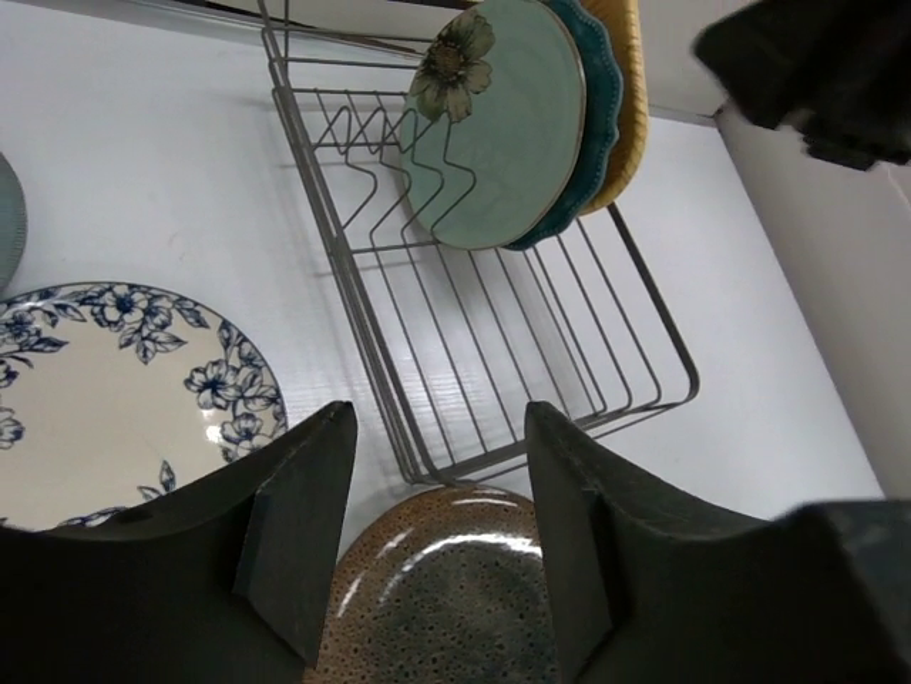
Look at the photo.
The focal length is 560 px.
How far is it from the fingertips to the brown plate at pixel x=437, y=602? Roughly is fine. Say it as you would aloud.
Two hundred ninety millimetres

Say whether the pale mint plate at pixel x=491, y=134 is less than 510 millimetres from the pincer tips.
Yes

Tell me the gap between the fingertips and the grey-green plate at pixel x=14, y=224. Roughly is fine. Say it as you would aloud.
Three hundred seventy-two millimetres

Give me the fingertip distance to the floral plate at pixel x=134, y=391. Roughly is fine. Say it as you would aloud.
Two hundred ninety-nine millimetres

